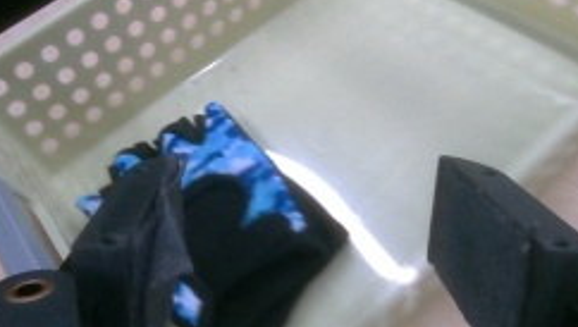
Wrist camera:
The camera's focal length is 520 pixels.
How far from the point at (271, 89) is the basket wall at (149, 27)?

roughly 3.0 in

How far from the point at (428, 115) is the glove at (232, 218)?

roughly 4.7 in

How far from the point at (201, 127) is the point at (564, 110)?

roughly 7.3 in

How far from the point at (25, 89) is the point at (337, 278)?

roughly 7.1 in

Which is nearer to the camera, would you say: the glove at (232, 218) or the basket wall at (149, 27)?

the glove

What's the depth of the point at (271, 89) in this frame?

roughly 12.0 in

how far away is the point at (201, 153) from the camera in this shot

roughly 10.2 in

The point at (428, 115) — depth?

roughly 11.0 in

